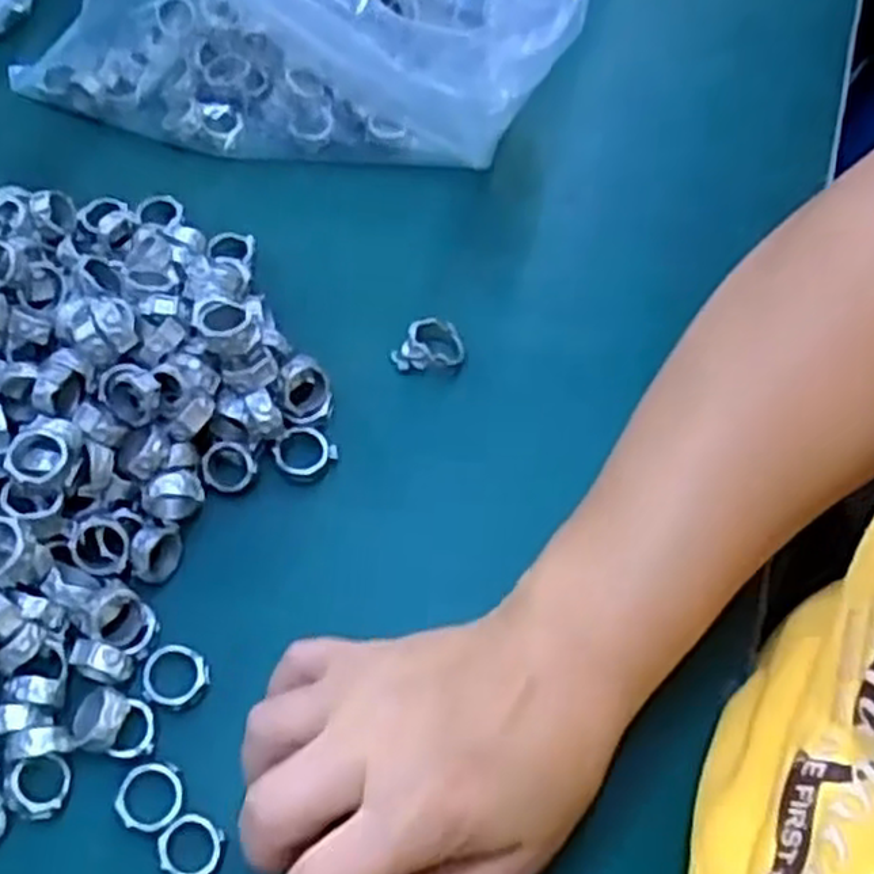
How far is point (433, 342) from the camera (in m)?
0.394
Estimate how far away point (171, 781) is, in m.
0.323
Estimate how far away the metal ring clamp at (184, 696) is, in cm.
34.5
